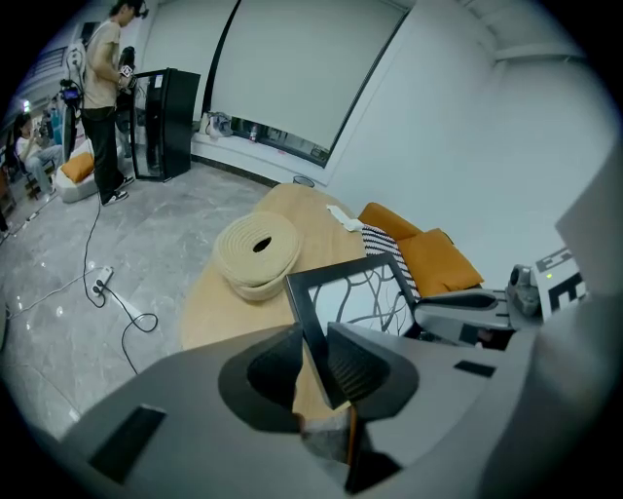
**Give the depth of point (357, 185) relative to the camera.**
roughly 142.7cm

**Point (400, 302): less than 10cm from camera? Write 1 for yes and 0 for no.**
0

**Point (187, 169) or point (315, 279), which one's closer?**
point (315, 279)

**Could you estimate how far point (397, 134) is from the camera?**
roughly 102.4cm

